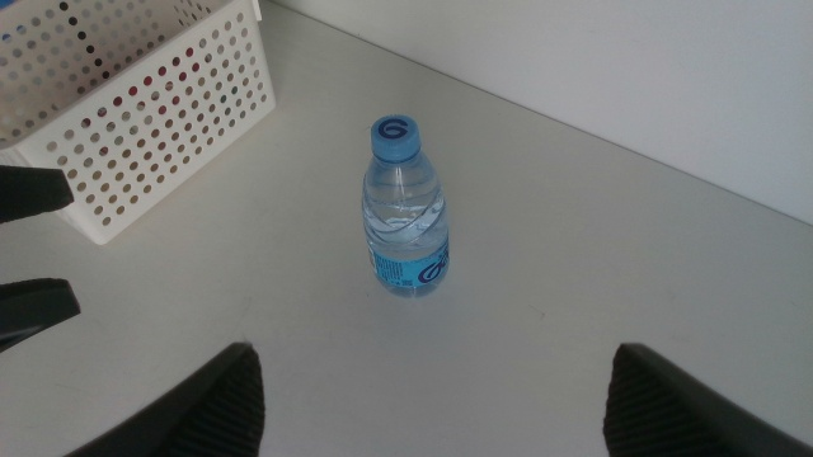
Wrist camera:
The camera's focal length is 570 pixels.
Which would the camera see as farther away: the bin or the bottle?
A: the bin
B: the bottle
A: the bin

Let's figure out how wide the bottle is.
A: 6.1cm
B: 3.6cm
A: 6.1cm

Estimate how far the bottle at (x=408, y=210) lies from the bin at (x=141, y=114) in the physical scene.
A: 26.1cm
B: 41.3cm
A: 26.1cm

